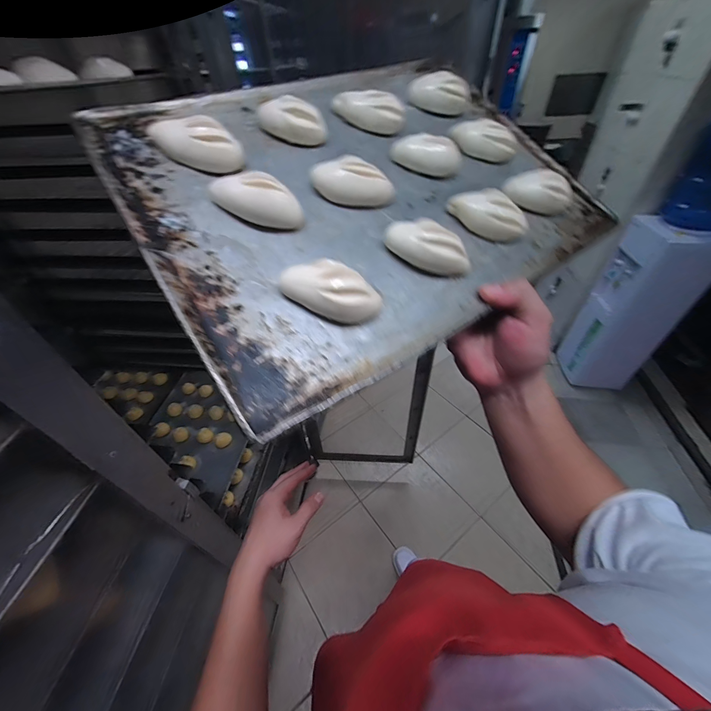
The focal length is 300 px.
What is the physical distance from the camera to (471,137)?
34.2 cm

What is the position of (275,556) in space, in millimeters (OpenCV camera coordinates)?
(-104, 261, 395)

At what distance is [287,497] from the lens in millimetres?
447

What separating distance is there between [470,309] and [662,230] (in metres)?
1.86

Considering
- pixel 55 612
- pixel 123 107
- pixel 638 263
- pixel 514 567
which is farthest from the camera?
pixel 638 263

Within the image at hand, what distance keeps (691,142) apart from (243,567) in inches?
83.62

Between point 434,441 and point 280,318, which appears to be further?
point 434,441

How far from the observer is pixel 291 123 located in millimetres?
292

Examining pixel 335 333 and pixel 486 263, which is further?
pixel 486 263

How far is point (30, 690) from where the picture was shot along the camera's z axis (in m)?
0.41

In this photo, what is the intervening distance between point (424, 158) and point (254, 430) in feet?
1.00

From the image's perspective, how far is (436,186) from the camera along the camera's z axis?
1.049ft

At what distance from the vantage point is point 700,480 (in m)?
1.57

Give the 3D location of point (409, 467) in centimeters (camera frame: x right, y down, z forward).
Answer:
(28.5, 59.6, 161.6)

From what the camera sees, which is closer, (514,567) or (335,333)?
(335,333)

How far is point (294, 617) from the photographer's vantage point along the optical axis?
1198 mm

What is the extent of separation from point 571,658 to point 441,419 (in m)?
1.52

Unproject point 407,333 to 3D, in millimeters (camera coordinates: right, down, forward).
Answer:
(41, -17, 239)

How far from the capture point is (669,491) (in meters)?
1.67

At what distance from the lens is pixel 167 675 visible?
600 millimetres

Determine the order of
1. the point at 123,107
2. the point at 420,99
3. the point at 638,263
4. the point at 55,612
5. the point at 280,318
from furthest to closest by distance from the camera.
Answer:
1. the point at 638,263
2. the point at 55,612
3. the point at 420,99
4. the point at 123,107
5. the point at 280,318

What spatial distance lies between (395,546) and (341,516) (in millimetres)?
276

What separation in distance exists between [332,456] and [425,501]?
1.680 feet
